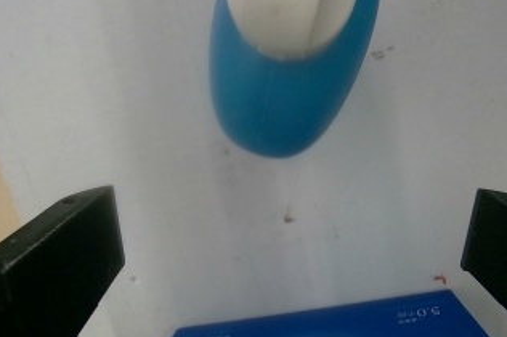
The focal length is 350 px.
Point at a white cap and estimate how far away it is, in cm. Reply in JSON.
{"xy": [291, 23], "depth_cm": 8.5}
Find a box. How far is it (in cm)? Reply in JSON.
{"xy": [411, 336], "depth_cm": 24.4}
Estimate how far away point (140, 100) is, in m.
0.285
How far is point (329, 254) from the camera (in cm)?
29.3
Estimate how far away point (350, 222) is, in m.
0.286
